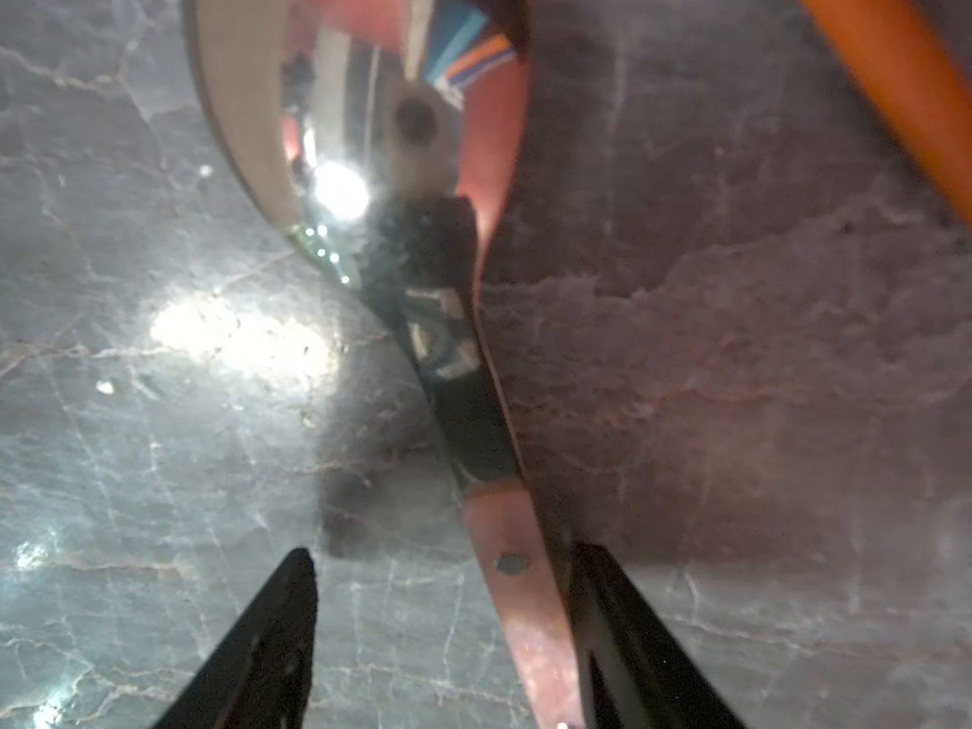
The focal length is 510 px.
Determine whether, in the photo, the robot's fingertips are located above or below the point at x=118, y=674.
Above
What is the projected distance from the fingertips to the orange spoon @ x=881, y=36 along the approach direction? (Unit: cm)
0.9cm
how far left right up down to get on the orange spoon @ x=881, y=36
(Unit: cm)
Right: 5.5cm and up: 8.7cm
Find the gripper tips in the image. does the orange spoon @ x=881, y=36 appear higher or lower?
Higher
